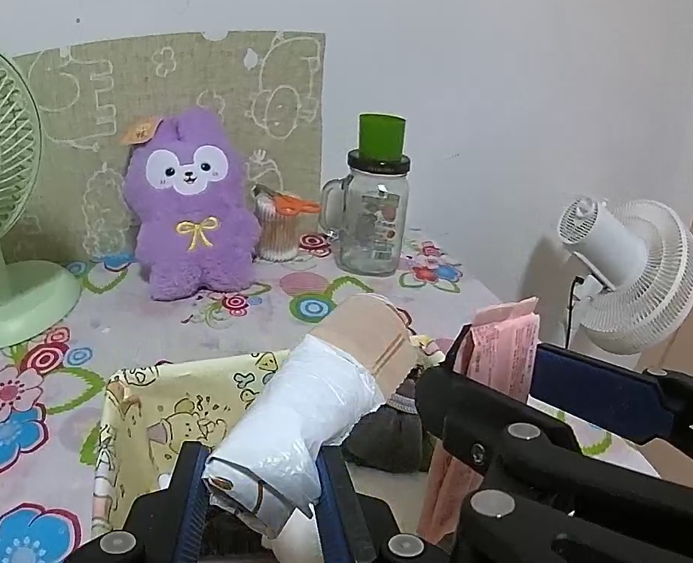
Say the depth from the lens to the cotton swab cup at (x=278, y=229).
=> Approx. 55.0 centimeters
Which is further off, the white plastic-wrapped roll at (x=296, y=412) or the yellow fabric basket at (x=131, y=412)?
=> The yellow fabric basket
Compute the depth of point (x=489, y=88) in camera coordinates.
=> Approx. 66.2 centimeters
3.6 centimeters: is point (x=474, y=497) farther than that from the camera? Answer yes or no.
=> Yes
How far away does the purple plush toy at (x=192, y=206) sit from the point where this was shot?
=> Approx. 46.1 centimeters
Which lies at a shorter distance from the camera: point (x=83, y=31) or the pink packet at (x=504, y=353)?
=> The pink packet at (x=504, y=353)
